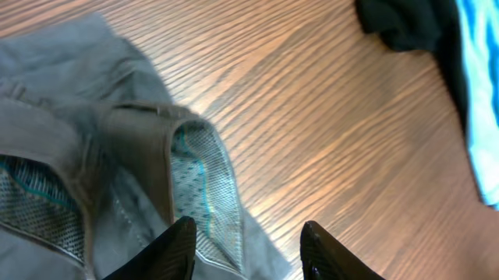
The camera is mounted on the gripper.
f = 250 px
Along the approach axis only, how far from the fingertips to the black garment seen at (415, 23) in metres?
Approximately 0.247 metres.

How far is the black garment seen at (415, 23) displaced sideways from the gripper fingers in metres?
I'd say 0.189 metres right.

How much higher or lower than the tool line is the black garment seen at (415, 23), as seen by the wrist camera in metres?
0.066 metres up.

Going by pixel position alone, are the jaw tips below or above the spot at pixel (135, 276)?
In the picture, the jaw tips are above the spot at pixel (135, 276).

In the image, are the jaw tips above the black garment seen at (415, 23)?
No.

